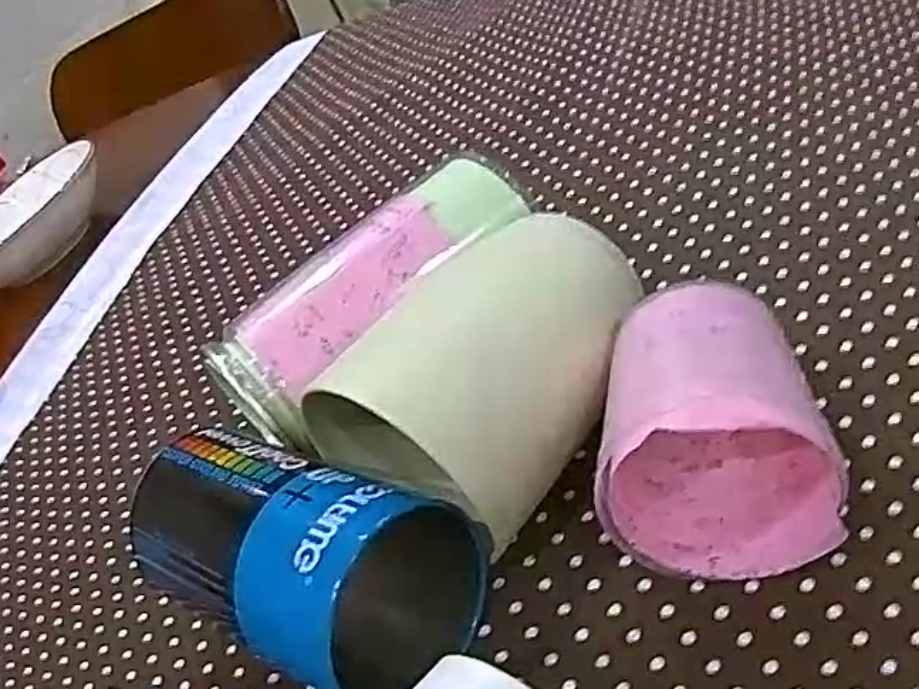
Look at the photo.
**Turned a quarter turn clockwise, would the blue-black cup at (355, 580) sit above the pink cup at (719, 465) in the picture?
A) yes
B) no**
A)

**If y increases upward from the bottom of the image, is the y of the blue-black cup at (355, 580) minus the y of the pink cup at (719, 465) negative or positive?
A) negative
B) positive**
A)

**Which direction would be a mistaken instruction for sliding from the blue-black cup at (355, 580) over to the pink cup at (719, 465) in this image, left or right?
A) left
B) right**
A)

